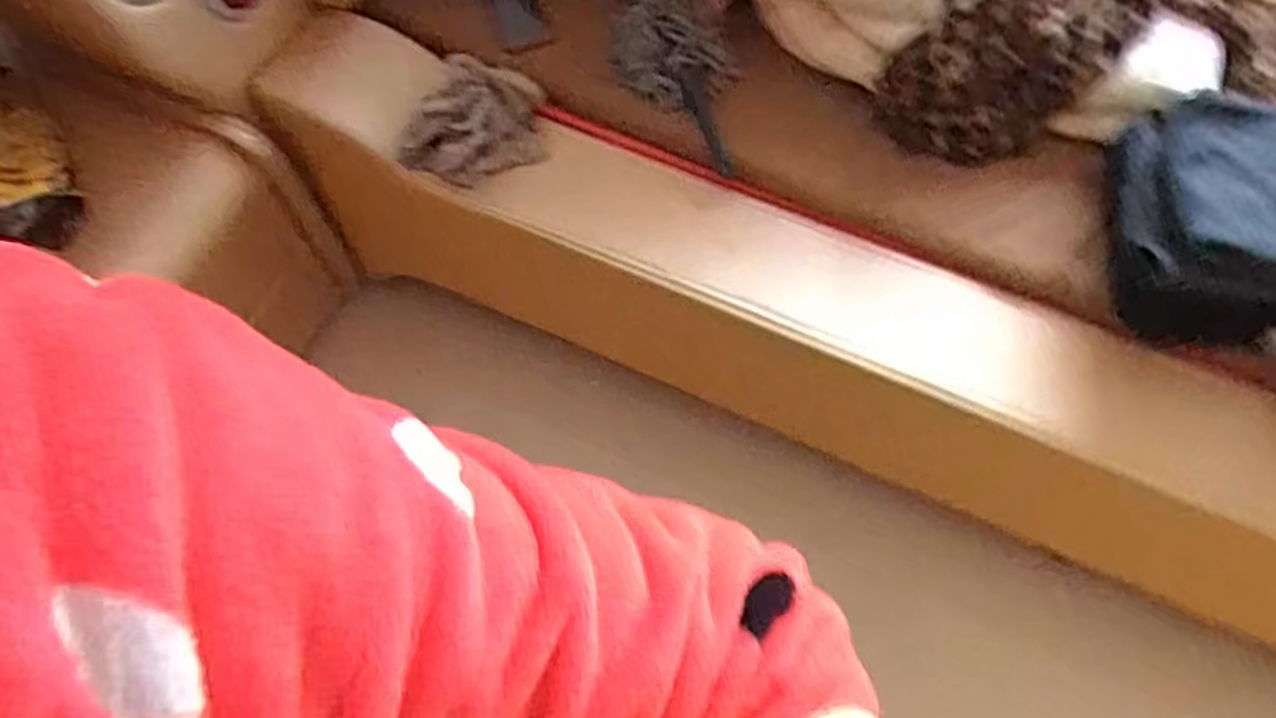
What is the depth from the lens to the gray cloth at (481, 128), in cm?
127.5
